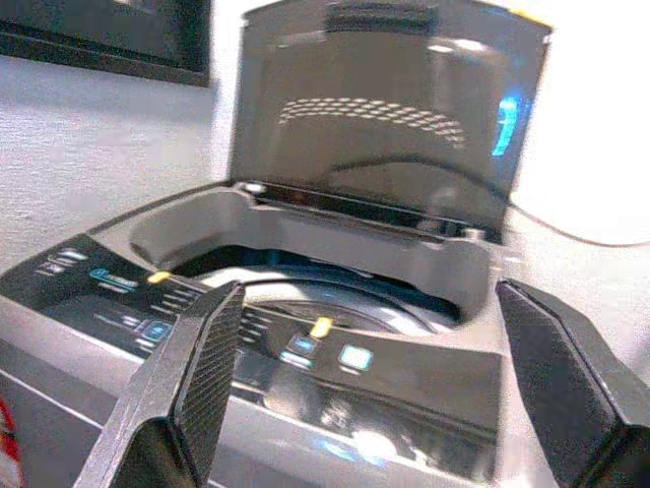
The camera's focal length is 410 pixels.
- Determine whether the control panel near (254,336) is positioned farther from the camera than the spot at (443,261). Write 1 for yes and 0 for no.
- 0
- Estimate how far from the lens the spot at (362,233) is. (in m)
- Somewhere near 0.576 meters.
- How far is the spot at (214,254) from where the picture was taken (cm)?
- Approximately 61.9 centimeters.
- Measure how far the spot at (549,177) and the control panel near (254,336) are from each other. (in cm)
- Around 56.9 centimeters, point to point.
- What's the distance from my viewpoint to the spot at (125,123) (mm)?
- About 633 millimeters from the camera.
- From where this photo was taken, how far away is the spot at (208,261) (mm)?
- It's roughly 612 millimeters from the lens.
